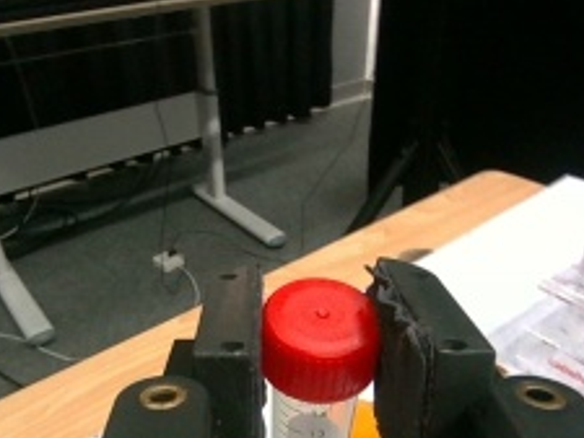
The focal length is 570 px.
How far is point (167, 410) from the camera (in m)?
0.07
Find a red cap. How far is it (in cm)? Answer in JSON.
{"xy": [320, 327], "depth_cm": 9.0}
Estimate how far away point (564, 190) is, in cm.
63.4
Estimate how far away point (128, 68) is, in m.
1.96
